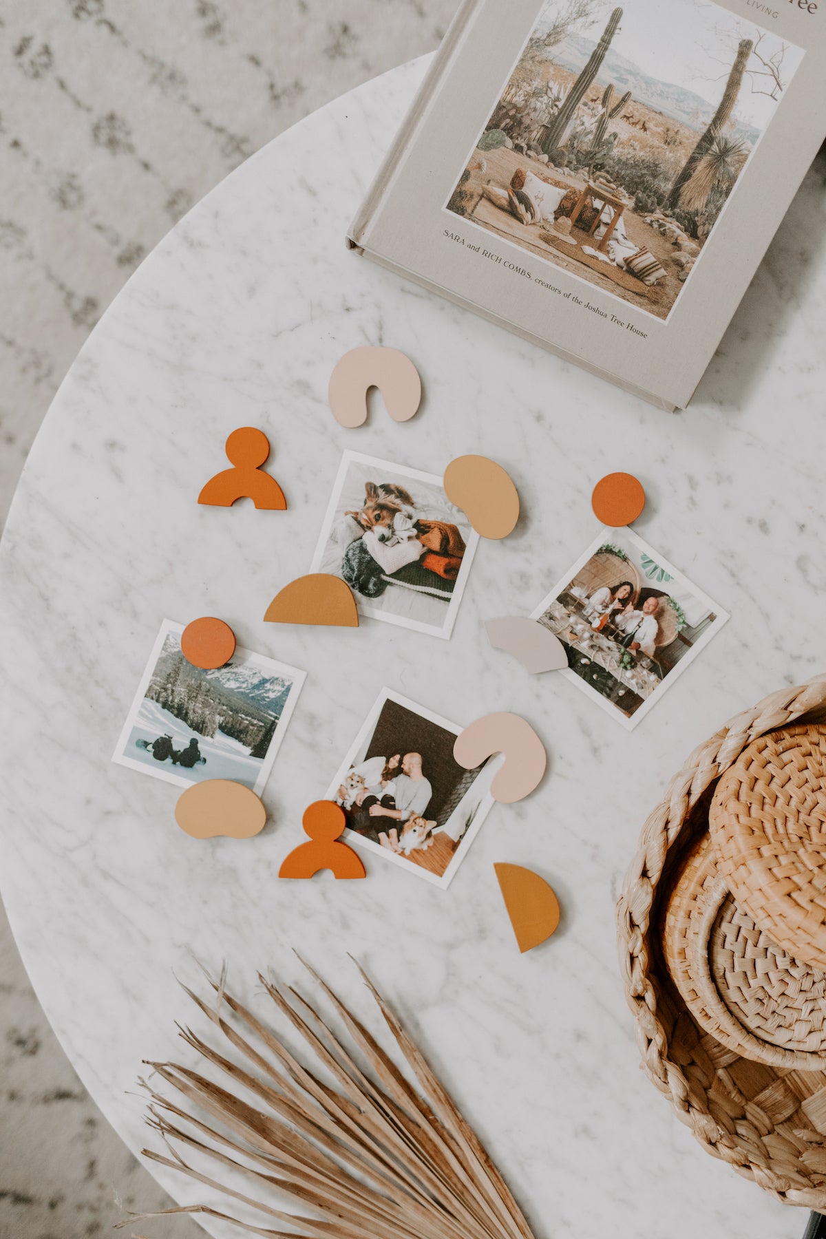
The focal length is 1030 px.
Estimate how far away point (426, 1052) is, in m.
0.587
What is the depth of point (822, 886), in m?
0.450
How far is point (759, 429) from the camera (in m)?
0.586
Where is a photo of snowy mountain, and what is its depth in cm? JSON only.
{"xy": [207, 716], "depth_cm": 58.9}
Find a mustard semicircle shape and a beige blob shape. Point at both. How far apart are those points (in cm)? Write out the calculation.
Mustard semicircle shape: at (314, 602), depth: about 58.0 cm
Beige blob shape: at (369, 377), depth: about 58.0 cm
Difference in the image plane: about 13.0 cm
Depth difference = 58.0 - 58.0 = 0.0 cm
Distance = sqrt(difference in the image plane^2 + depth difference^2) = sqrt(13.0^2 + 0.0^2) = 13.0 cm
